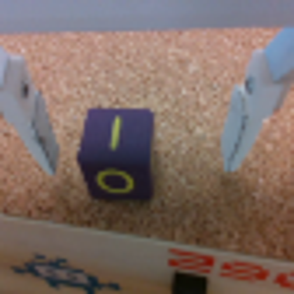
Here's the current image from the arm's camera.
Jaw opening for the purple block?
34 mm.
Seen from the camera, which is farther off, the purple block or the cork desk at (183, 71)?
The cork desk.
